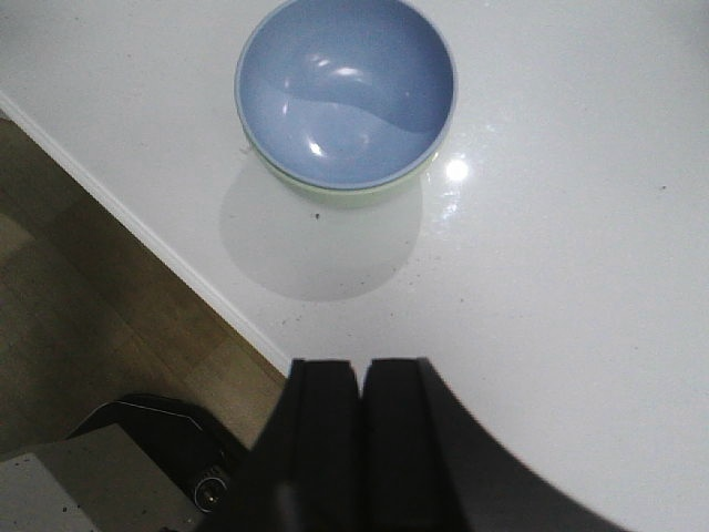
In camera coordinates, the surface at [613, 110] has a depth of 41.6 cm.
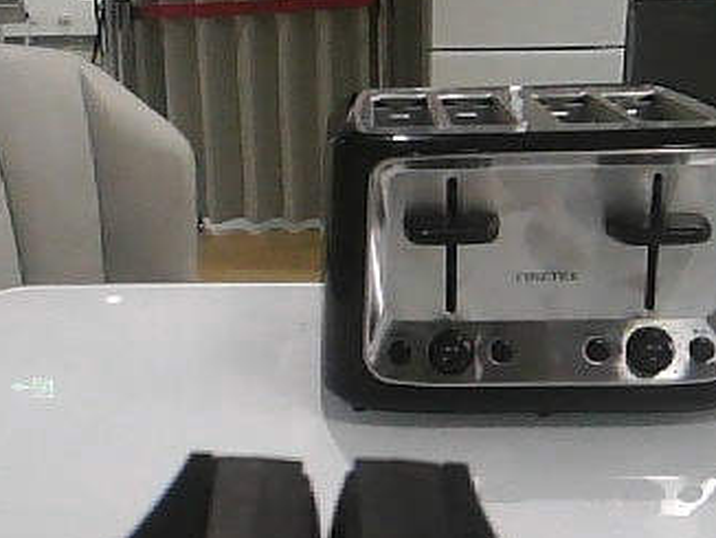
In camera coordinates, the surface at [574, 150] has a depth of 60.1 cm.
